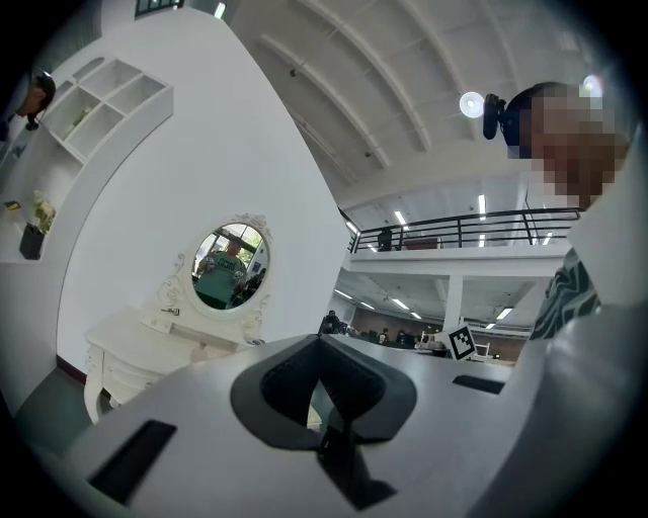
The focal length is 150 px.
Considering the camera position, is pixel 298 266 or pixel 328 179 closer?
pixel 298 266

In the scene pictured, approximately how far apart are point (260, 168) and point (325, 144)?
460.9cm

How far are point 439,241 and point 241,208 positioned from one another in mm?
3525

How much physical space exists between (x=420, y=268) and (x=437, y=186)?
2627 millimetres

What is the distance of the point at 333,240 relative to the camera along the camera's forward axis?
1439 mm

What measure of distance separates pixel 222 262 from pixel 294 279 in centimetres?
51.3

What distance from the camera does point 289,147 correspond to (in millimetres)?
1115

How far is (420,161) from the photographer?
3.734 m

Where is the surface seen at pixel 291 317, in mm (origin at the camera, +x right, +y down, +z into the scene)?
(-231, 436, 1108)

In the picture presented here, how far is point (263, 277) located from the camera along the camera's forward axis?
0.994 m

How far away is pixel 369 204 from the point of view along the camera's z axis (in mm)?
4719

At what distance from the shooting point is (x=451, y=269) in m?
2.127

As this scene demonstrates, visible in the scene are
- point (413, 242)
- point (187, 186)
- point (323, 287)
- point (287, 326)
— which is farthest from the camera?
point (413, 242)

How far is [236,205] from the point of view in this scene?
85.2 cm

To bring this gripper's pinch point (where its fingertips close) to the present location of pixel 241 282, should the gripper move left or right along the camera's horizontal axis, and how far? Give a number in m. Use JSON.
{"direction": "left", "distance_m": 0.523}

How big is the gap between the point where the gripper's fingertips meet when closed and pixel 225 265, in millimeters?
956

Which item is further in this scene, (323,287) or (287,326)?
(323,287)

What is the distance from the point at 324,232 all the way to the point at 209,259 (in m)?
0.930

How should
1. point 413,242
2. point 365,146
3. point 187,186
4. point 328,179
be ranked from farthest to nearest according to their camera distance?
point 328,179 → point 365,146 → point 413,242 → point 187,186

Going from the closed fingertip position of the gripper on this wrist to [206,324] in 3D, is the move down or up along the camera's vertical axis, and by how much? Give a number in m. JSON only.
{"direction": "down", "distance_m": 0.320}

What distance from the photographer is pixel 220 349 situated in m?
0.695

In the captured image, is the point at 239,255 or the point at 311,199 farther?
the point at 311,199

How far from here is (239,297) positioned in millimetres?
895

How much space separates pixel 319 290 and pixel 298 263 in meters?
0.328

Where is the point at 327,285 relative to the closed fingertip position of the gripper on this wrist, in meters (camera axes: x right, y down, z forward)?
(0.046, 0.184, 1.271)

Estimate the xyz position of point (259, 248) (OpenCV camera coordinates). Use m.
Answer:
(-0.417, -0.078, 0.986)

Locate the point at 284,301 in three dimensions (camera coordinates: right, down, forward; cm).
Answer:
(-27.3, 30.6, 107.0)
